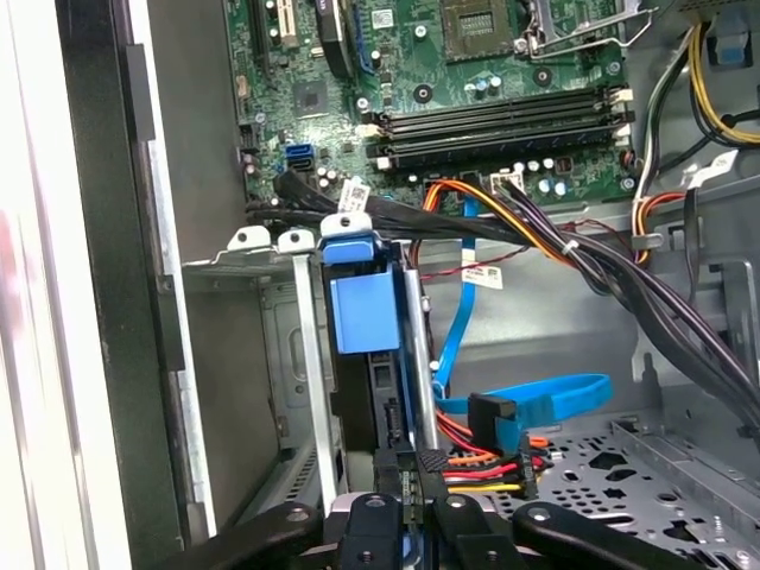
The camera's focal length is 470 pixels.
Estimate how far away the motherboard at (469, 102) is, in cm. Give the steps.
Actual span ≈ 24.3 cm
Opposite edges: (236, 102), (628, 102)
Apparent span = 628 - 236 = 392 px
Distance from the camera = focal length · actual span / apparent span = 470 · 24.3 / 392 = 29.1 cm
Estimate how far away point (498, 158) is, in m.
0.291
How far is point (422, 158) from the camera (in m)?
0.278
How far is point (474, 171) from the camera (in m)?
0.276
